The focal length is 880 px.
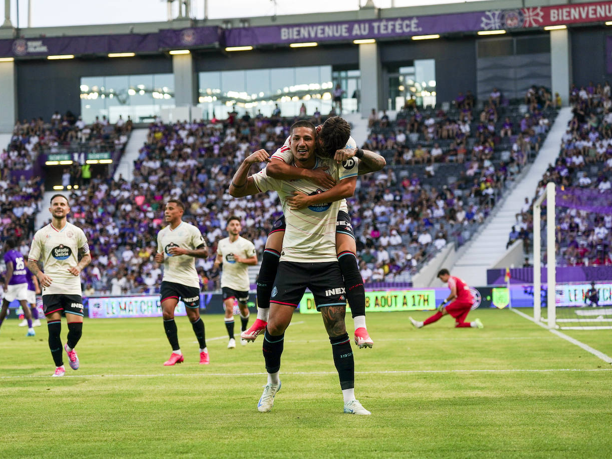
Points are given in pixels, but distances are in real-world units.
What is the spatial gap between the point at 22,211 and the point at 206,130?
10904 mm

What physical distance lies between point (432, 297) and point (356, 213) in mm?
8487

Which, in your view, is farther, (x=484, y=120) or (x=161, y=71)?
(x=161, y=71)

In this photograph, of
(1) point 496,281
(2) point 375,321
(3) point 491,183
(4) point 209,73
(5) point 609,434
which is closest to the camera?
(5) point 609,434

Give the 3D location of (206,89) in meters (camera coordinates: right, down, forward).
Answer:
(-6.06, -8.51, 53.69)

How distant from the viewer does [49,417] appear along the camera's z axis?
771cm

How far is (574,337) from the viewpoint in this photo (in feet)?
56.1

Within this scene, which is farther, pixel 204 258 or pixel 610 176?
pixel 610 176

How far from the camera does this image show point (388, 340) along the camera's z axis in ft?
58.6

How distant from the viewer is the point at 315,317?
29.6 meters

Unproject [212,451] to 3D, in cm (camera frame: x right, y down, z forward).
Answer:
(-62, 149, 590)

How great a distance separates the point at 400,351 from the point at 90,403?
24.5 ft

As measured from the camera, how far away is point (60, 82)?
5551 cm

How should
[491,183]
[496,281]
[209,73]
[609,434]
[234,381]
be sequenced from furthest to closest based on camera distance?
1. [209,73]
2. [491,183]
3. [496,281]
4. [234,381]
5. [609,434]

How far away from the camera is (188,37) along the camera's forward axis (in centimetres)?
5186

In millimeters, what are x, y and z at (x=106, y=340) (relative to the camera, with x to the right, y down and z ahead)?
(-4490, 2499, 19852)

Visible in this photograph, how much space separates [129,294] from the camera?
3352 centimetres

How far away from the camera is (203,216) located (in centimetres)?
4127

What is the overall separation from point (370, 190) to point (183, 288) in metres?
28.1

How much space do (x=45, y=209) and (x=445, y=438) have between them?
4343 cm

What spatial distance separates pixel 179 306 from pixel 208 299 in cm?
139

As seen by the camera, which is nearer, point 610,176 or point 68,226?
point 68,226

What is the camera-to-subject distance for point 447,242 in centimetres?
3713
